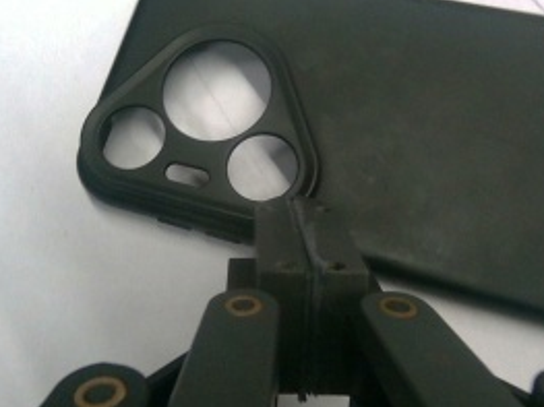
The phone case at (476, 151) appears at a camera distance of 11.9cm.
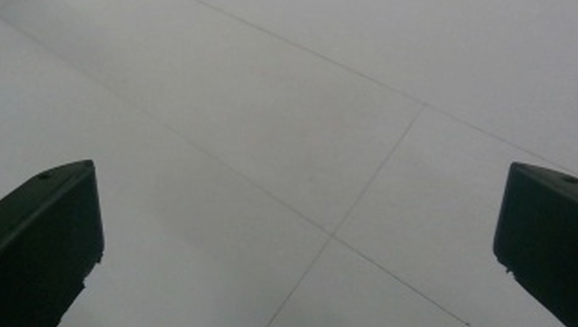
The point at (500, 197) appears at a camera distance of 19.5cm.
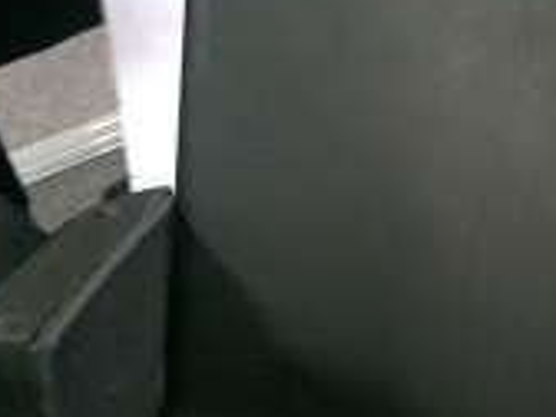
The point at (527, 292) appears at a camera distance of 7.5cm.
